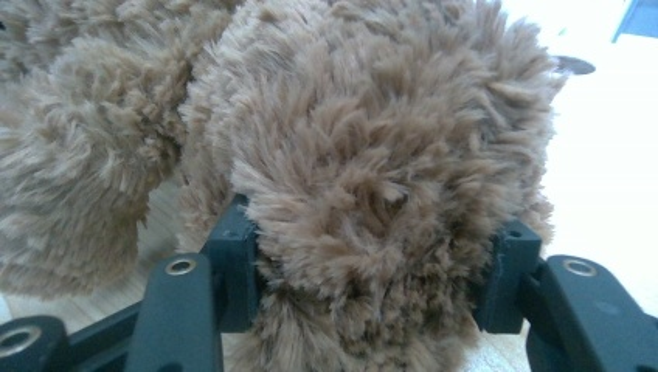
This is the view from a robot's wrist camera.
Input: how far between the spot at pixel (413, 254) and the thick brown limb located at (373, 140)
Output: The Euclidean distance from the spot at pixel (413, 254) to the thick brown limb located at (373, 140) measures 27 mm.
Input: distance from camera to the thick brown limb located at (373, 140)?
Output: The camera sees the thick brown limb located at (373, 140) at a depth of 74 mm.
Input: How far apart, point to point, are the spot at pixel (281, 332) and the spot at pixel (430, 330)?
Output: The spot at pixel (281, 332) and the spot at pixel (430, 330) are 34 mm apart.
Input: Estimate how far from the lens the spot at pixel (320, 186) is.
Output: The spot at pixel (320, 186) appears at a camera distance of 74 mm.
Input: Does the camera see the spot at pixel (516, 323) at a greater distance than the spot at pixel (146, 110)? Reply YES or NO.
Output: NO.
Input: Say whether the spot at pixel (430, 330) is located less than 54 mm from the camera that shot this. Reply YES or NO.
Output: NO.
Input: How far does the spot at pixel (187, 282) lie from the point of view of this shot?
Output: Seen from the camera, the spot at pixel (187, 282) lies at a depth of 61 mm.
